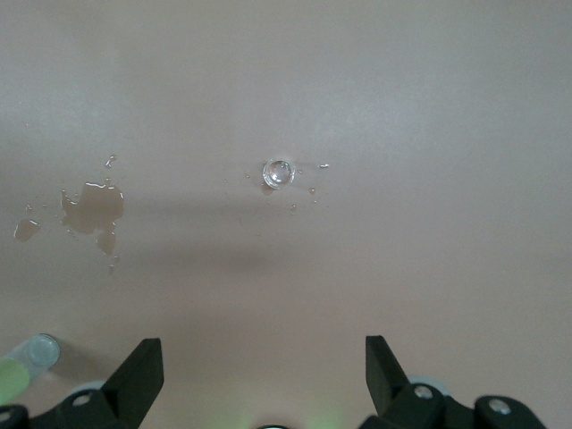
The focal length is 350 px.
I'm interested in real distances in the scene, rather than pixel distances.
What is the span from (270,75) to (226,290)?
0.398m

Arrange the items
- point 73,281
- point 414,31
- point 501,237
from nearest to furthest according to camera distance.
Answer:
point 414,31
point 501,237
point 73,281

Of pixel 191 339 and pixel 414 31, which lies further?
pixel 191 339

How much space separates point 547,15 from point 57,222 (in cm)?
92.6

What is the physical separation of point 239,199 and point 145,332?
1.085ft

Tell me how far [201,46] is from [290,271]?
0.425 metres

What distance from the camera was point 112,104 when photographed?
1.986ft

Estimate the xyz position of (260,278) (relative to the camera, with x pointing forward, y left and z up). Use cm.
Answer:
(65.5, 5.2, -11.8)

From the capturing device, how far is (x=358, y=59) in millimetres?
581

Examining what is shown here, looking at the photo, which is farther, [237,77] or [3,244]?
[3,244]

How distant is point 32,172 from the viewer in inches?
24.86

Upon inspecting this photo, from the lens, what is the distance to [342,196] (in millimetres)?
623

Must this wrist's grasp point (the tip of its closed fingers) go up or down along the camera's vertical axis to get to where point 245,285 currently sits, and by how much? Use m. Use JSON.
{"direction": "down", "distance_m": 0.073}

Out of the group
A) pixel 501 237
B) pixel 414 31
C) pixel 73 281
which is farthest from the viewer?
pixel 73 281

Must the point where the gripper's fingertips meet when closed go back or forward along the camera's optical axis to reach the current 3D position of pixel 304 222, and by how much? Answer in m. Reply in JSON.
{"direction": "forward", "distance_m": 0.469}

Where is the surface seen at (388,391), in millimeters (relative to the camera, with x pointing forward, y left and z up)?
(117, -34, -60)

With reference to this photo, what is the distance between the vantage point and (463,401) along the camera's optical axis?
687mm

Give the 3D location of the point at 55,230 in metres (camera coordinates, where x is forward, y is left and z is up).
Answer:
(0.650, 0.440, -0.027)

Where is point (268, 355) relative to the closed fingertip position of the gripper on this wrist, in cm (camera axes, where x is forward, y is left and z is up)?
(51.8, 2.8, -21.6)

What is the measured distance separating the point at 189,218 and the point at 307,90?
312mm

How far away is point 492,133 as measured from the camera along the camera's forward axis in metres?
0.595

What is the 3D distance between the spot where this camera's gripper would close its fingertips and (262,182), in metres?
0.475

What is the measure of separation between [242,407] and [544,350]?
606 mm

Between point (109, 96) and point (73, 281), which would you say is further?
point (73, 281)

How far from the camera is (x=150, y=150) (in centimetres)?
61.8

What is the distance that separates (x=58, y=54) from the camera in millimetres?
593

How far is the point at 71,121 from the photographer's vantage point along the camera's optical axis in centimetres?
61.3
